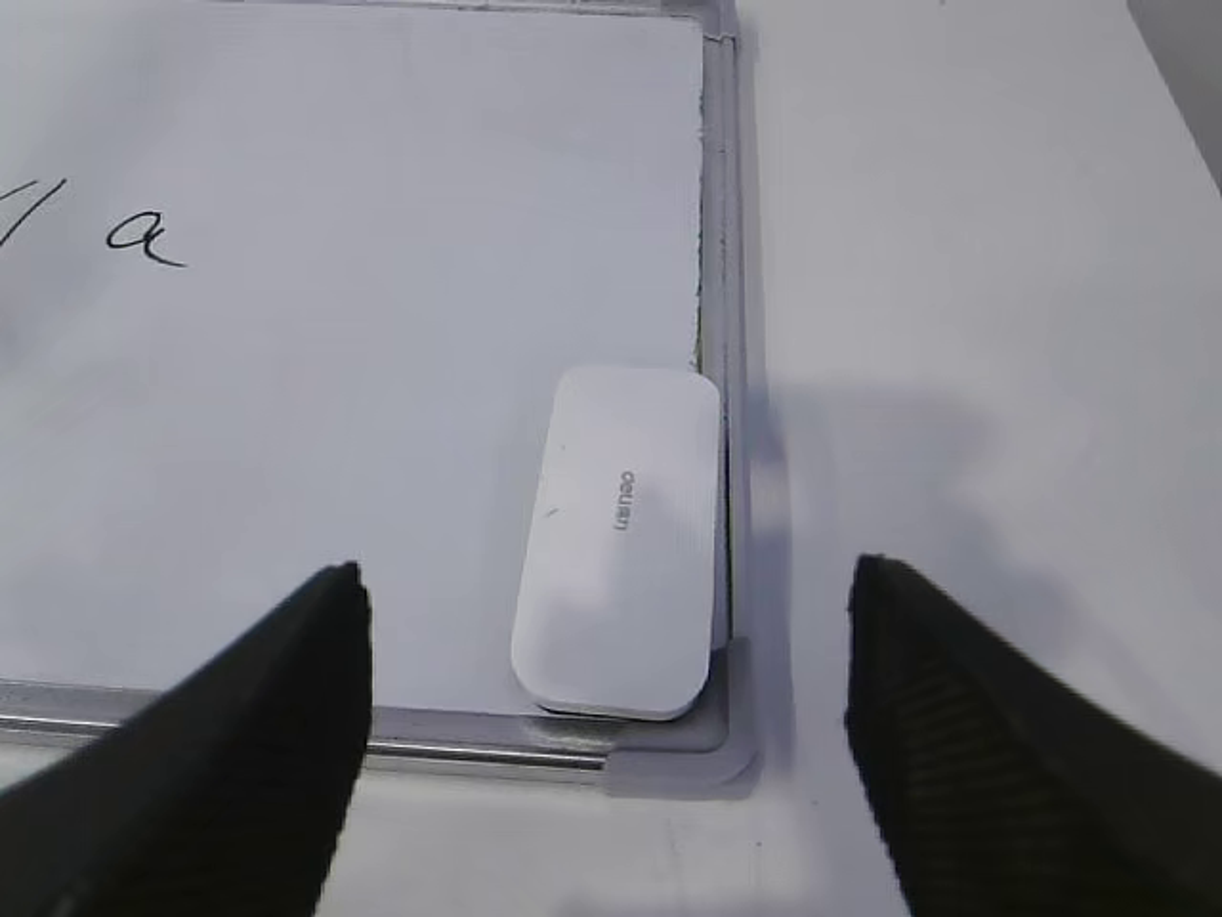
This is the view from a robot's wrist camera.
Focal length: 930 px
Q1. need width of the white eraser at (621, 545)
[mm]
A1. 61 millimetres

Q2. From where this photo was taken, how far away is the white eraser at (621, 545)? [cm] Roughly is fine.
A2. 30 centimetres

